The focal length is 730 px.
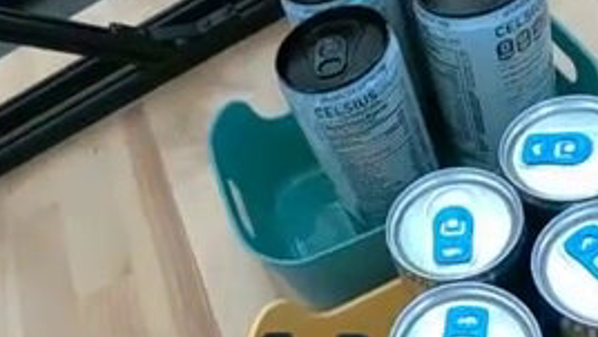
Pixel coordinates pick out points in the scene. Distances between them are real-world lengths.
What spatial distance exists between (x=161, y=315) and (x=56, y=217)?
156 millimetres

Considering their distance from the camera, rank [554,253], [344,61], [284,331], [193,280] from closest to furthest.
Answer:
[554,253] → [344,61] → [284,331] → [193,280]

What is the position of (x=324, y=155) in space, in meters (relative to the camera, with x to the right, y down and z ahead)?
(0.011, -0.006, 0.353)

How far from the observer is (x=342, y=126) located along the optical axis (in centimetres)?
33.1

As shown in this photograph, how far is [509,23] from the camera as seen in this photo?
0.320 meters

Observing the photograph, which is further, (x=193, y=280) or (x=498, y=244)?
(x=193, y=280)

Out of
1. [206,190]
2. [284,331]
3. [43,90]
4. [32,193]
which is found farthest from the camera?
[43,90]

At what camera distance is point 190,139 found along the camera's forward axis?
575 millimetres

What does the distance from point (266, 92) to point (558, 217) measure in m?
0.345

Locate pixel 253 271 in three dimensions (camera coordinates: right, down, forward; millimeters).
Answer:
(-31, 68, 471)

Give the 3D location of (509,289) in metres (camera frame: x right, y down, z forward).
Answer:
(0.076, 0.044, 0.268)

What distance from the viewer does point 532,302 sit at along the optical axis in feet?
0.874

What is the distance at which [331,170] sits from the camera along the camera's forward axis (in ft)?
1.194

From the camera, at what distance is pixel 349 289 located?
376 millimetres

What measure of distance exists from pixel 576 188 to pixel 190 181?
32.7cm

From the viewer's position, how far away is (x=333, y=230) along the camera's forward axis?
0.467 metres

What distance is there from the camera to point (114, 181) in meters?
0.576

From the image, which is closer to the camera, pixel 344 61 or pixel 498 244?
pixel 498 244

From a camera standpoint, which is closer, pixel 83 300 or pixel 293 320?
pixel 293 320

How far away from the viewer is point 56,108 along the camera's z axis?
0.634 metres

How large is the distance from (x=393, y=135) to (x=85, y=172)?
0.336 m

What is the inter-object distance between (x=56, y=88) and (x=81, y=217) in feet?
0.491

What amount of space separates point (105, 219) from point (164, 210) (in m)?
0.052
